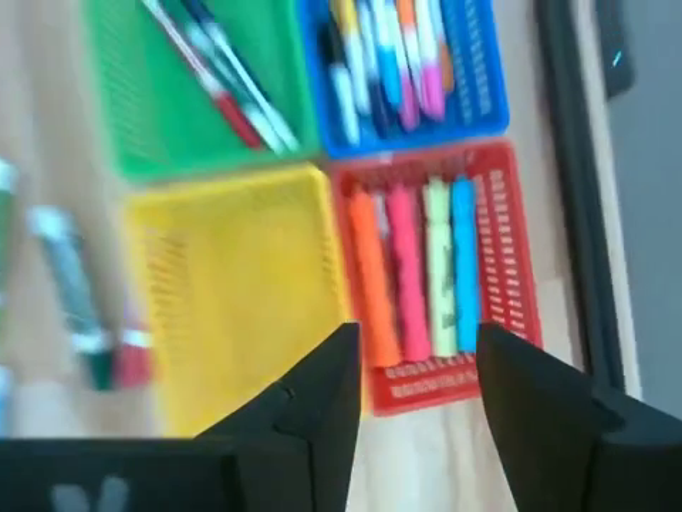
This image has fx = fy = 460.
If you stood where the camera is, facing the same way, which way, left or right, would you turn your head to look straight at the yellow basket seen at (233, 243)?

left

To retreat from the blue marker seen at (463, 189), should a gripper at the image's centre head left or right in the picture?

left

